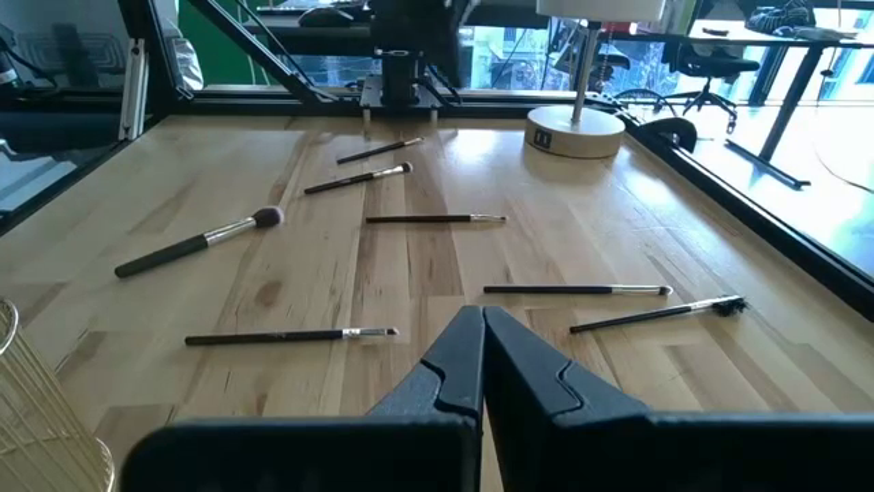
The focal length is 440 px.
> Camera view: the dark-bristled brush located at (268, 217) left or right of the gripper?
left
> How far should the hand move laterally to line up with the thin brush located at (241, 339) (cm)? Number only. Use signs: + is right.
-15.0
> How far forward along the gripper's axis does the thin brush located at (241, 339) sit relative to the gripper's fingertips (cm)? Number only.
16.3
> How much more must the gripper move forward for its fingers to be level with the dark-bristled brush located at (268, 217) (cm)? Number only.
30.6
> On the wrist camera, does the arm need to shift up or down to be pointed dead at the thin brush located at (241, 339)?
down
